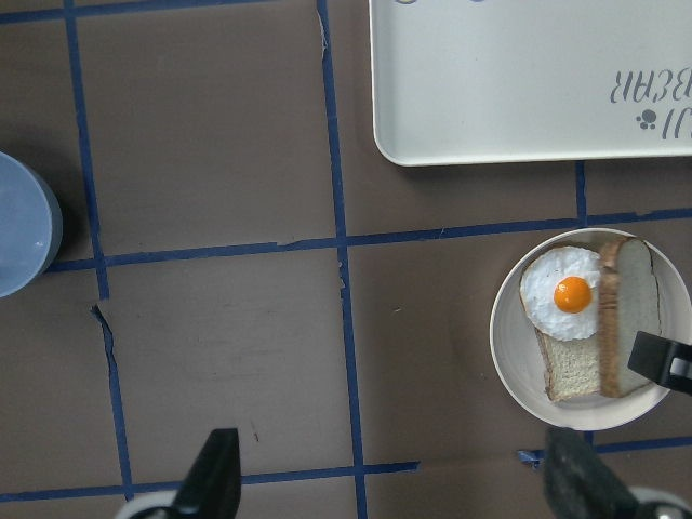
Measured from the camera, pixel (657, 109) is 49 cm away.
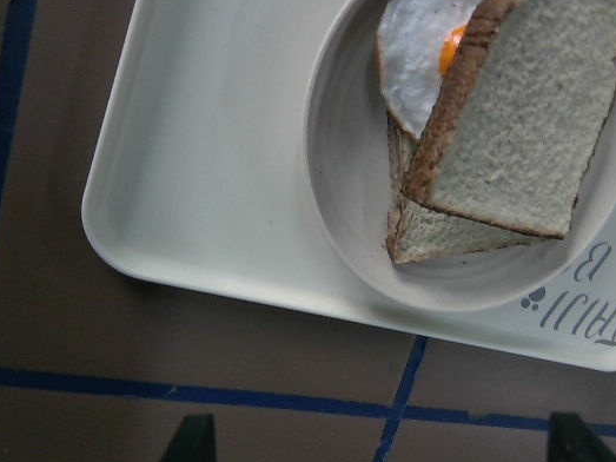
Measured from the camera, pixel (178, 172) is 26 cm away.
